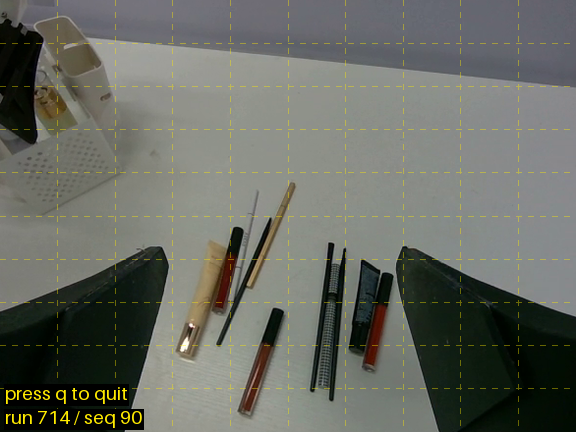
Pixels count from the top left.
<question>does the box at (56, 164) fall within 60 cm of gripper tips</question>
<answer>yes</answer>
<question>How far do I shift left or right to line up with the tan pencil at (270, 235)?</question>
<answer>1.0 cm to the left</answer>
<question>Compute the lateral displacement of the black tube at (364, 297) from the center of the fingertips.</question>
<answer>8.8 cm to the right</answer>
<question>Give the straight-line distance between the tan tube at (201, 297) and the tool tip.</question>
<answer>28.2 cm</answer>
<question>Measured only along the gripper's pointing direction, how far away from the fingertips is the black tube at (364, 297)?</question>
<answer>10.7 cm</answer>
